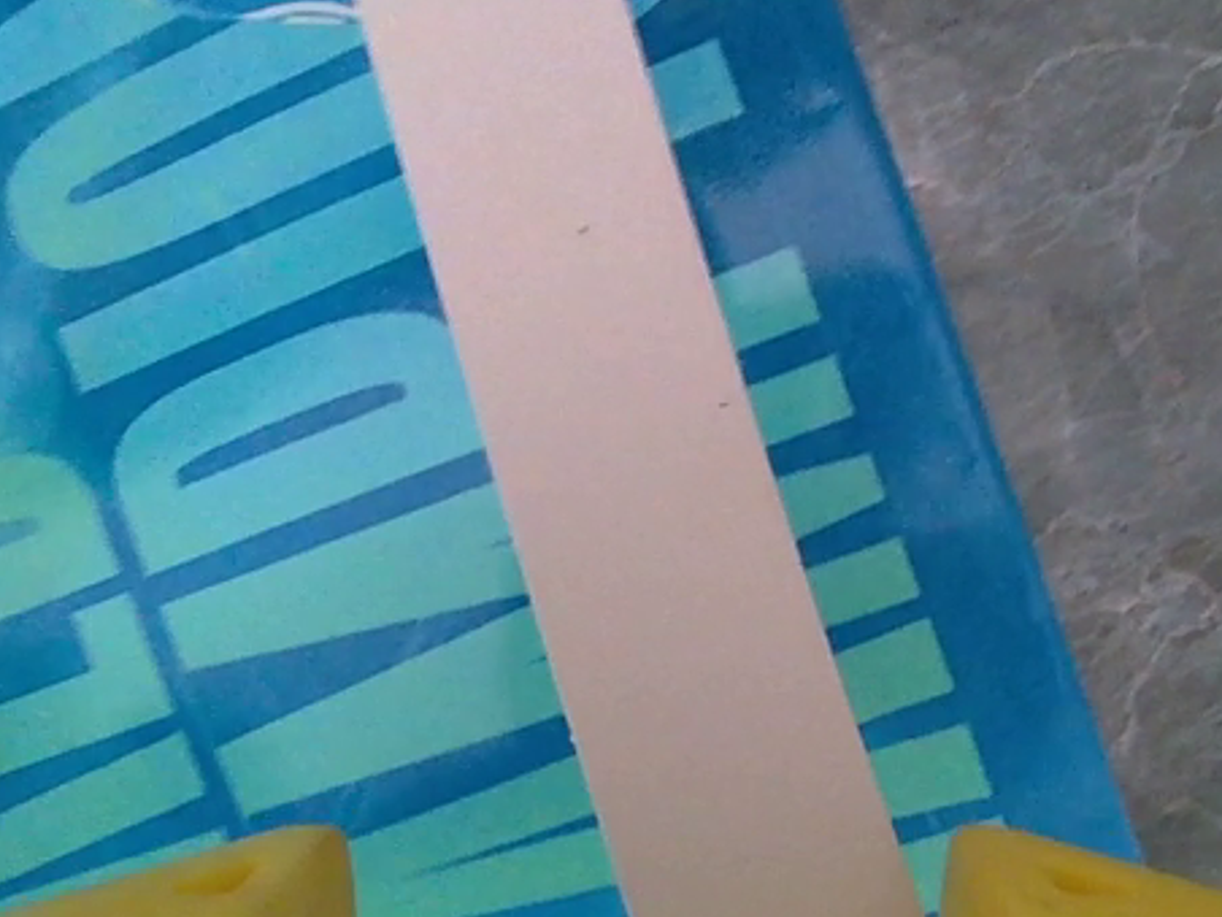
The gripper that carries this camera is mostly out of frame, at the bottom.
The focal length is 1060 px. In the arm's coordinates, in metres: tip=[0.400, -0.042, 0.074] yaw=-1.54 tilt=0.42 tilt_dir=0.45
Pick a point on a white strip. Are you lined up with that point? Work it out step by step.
White strip: pixel (761, 875)
Spot straight below the gripper: (654, 862)
Offset right in the image ~ 0.010 m
Offset up in the image ~ 0.000 m
Image right, in the arm's axes = (cos(yaw), sin(yaw)) = (cos(-1.54), sin(-1.54)) = (0.031, -1.000)
Image up, in the arm's axes = (-sin(yaw), cos(yaw)) = (1.000, 0.031)
Move = offset right * image right + offset up * image up = 0.010 * (0.031, -1.000) + 0.000 * (1.000, 0.031) = (0.000, -0.010) m
Goal = tip + move = (0.400, -0.042) + (0.000, -0.010) = (0.400, -0.052) m
Distance to move = sqrt(0.000**2 + (-0.010)**2) = 0.010 m
Lined up (within 0.02 m)? 0.010 < 0.02, so yes
